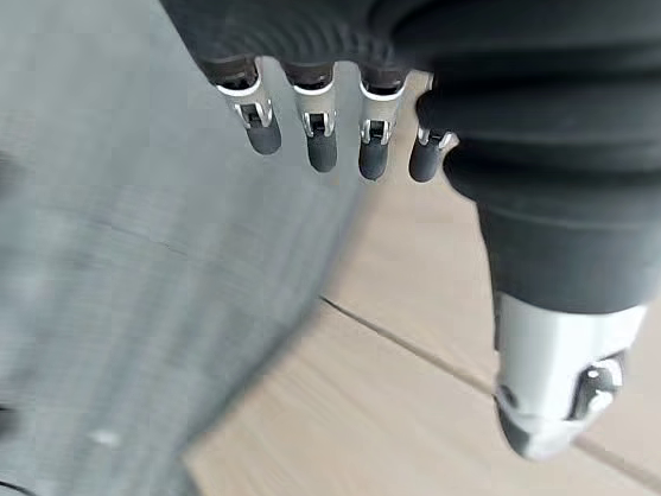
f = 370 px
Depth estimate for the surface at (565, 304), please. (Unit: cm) I'd say 6.4 cm.
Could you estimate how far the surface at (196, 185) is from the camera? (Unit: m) 0.663 m from the camera.
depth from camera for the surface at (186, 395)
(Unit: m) The surface at (186, 395) sits about 0.734 m away.
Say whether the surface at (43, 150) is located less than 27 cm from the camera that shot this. No.
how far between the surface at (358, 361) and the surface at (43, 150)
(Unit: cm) It comes to 61.5 cm.
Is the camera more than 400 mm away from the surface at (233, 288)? Yes.
